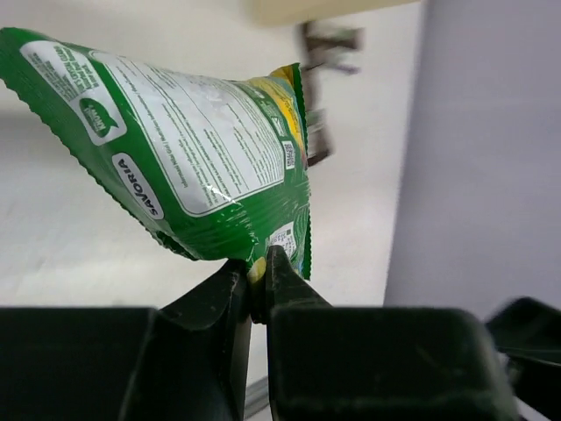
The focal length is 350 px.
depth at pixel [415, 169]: 75.0 centimeters.
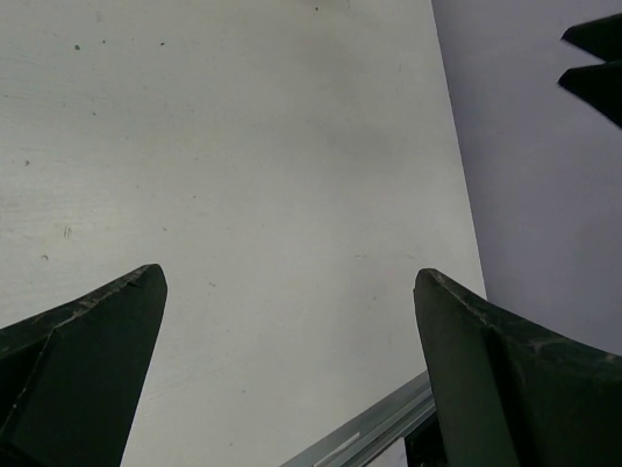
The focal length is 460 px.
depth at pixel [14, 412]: 7.4 centimeters.
